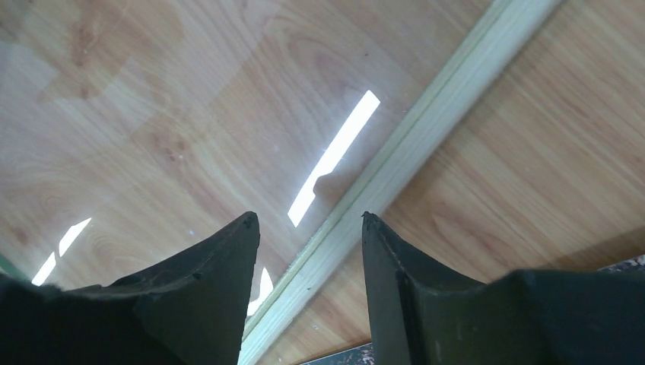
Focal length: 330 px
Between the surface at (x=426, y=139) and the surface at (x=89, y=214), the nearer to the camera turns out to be the surface at (x=426, y=139).
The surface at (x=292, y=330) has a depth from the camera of 22 cm.
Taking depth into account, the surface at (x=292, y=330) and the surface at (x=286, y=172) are 11 cm apart.
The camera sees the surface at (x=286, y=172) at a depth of 19 cm.
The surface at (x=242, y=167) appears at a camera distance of 20 cm.
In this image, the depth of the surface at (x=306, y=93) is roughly 18 cm.
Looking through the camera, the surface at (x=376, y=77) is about 17 cm away.
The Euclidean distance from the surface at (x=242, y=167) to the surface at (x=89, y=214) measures 13 cm.
